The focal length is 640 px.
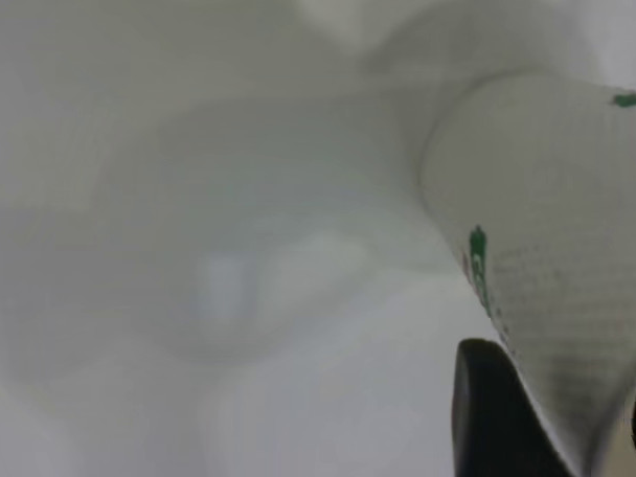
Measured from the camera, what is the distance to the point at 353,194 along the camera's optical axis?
0.700 ft

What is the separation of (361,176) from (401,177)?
0.045 feet

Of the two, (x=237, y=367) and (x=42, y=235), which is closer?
(x=42, y=235)

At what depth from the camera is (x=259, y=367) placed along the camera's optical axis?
0.239 m

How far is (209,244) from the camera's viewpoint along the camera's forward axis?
211 mm

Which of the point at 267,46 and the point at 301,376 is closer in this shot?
the point at 267,46

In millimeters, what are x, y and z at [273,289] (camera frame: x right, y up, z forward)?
(-16, -18, 224)

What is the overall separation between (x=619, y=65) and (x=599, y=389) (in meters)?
0.143

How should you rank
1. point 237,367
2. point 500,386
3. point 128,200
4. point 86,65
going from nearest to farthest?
point 500,386 < point 86,65 < point 128,200 < point 237,367

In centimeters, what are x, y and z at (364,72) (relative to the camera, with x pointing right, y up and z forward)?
(1.4, 5.0, 19.5)

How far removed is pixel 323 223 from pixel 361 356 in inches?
2.39

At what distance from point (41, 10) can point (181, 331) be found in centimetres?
10.9

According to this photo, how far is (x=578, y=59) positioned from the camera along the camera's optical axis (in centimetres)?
20.6

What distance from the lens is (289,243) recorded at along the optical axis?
0.712 ft

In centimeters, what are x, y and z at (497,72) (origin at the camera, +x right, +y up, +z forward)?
(5.6, 5.2, 20.2)

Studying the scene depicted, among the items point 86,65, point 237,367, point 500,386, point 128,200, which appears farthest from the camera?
point 237,367

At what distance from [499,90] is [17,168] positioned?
14.2 cm

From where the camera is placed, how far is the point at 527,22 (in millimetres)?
197

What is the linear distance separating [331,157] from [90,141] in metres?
0.072

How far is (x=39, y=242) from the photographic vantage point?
199 millimetres

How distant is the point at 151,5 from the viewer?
174mm

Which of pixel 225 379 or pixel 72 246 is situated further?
pixel 225 379

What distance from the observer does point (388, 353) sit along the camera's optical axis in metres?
0.248
